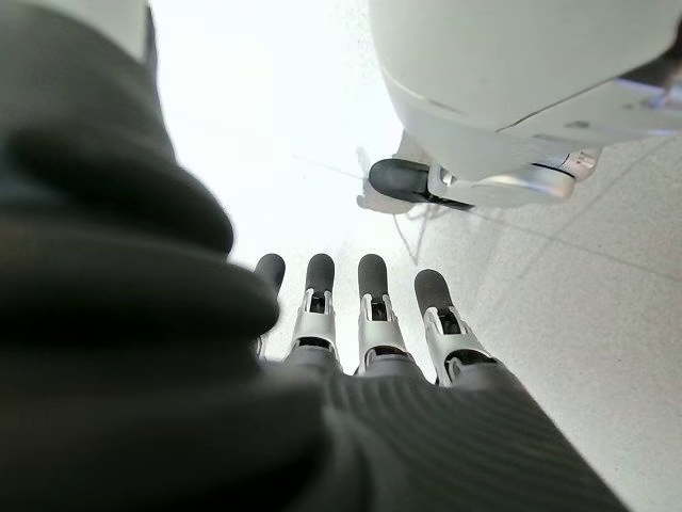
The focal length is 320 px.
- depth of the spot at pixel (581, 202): 518 millimeters
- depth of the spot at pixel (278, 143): 603 millimeters
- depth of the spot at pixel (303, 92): 582 millimeters
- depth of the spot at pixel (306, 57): 570 millimeters
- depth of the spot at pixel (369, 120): 575 millimeters
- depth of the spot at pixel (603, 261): 525 millimeters
